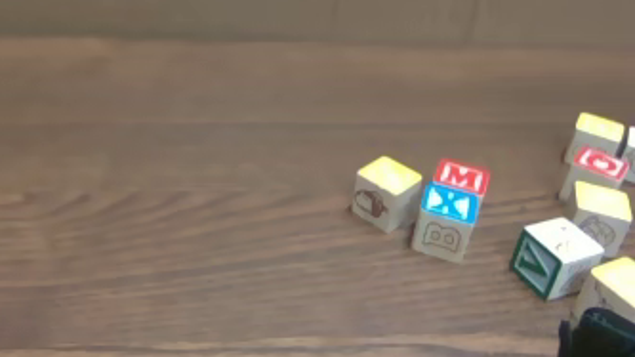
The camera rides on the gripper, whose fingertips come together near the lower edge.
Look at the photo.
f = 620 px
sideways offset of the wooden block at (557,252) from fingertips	right: 168 mm
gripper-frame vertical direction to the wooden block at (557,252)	down
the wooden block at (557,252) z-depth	326 mm
